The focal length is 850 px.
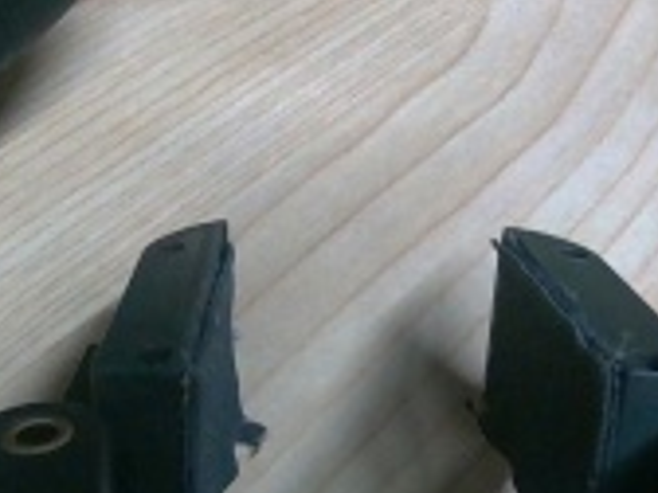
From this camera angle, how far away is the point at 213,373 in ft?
0.257

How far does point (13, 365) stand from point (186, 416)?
1.89 inches

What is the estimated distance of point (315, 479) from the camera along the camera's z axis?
0.104 m

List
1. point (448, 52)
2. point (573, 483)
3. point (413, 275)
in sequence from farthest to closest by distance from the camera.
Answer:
point (448, 52) → point (413, 275) → point (573, 483)

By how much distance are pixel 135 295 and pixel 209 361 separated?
1.1 cm

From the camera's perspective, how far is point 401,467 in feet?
0.349

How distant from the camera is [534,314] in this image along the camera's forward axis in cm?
8.5

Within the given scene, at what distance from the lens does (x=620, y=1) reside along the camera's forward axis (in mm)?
155

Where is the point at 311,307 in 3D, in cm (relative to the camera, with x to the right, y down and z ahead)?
(-0.3, 0.8, 11.7)

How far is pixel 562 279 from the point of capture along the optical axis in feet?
0.277

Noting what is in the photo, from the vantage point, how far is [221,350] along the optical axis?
8.4cm

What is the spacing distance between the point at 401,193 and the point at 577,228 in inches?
1.05

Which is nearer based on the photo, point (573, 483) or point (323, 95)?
point (573, 483)

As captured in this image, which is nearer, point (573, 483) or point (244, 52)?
point (573, 483)

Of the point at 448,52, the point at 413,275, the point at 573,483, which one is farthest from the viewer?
the point at 448,52

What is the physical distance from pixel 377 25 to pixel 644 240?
0.183 ft

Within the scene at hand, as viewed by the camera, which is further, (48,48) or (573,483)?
(48,48)

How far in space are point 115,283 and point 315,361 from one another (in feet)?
0.097

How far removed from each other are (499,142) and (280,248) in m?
0.040

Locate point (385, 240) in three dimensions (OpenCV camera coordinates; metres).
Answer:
(0.008, -0.001, 0.124)

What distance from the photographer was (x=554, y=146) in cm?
13.6

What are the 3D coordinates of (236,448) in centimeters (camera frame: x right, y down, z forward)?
(-1.2, 2.5, 10.5)

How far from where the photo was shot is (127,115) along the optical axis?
0.131 metres
